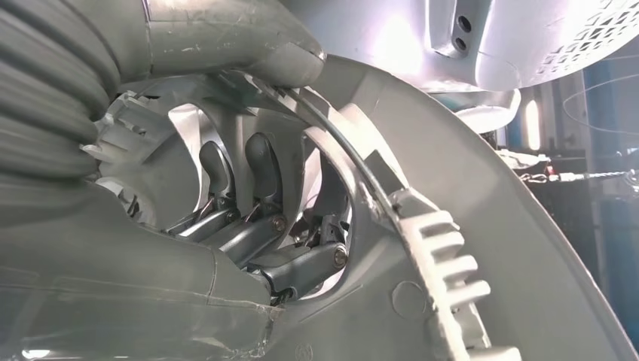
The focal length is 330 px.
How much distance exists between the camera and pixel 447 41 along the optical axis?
15.6 cm

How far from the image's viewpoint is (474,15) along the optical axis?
0.134 meters

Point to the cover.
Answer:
(467, 249)
